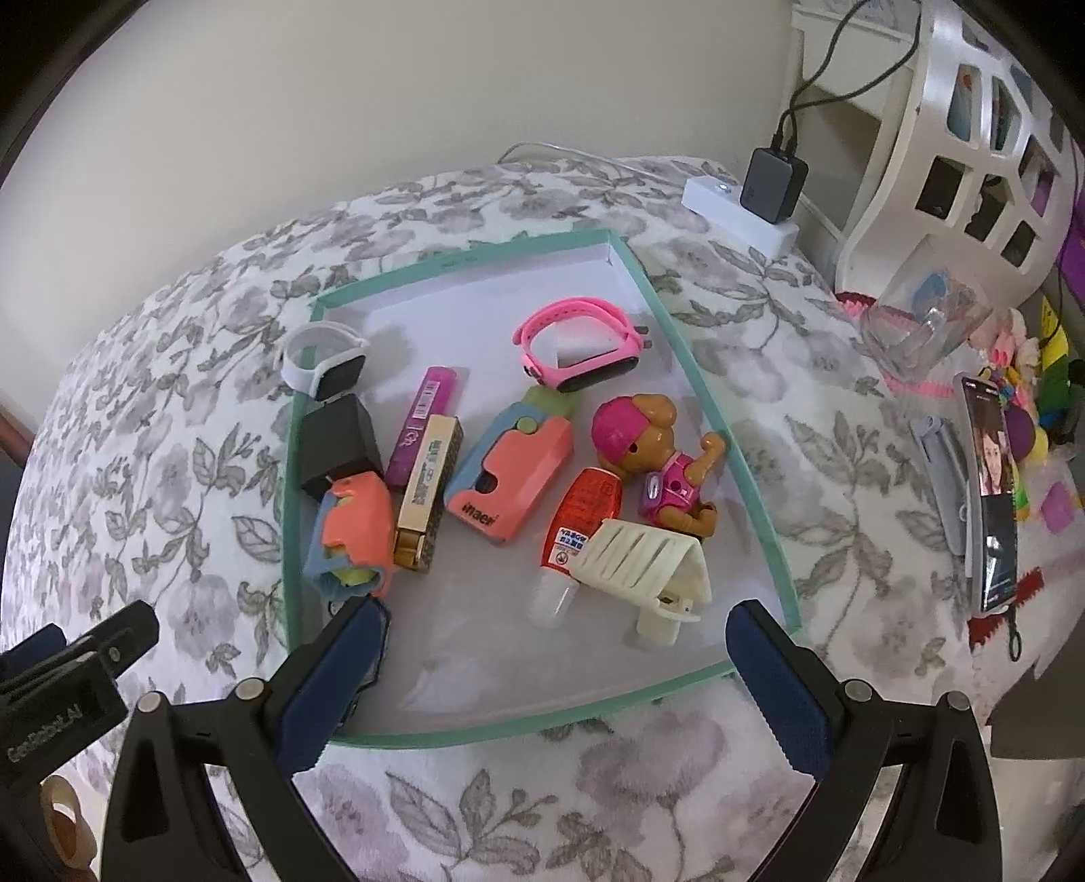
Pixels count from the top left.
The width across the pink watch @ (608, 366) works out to sixty-one millimetres.
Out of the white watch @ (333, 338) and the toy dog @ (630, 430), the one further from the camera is the white watch.
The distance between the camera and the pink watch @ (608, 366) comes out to two hundred five millimetres.
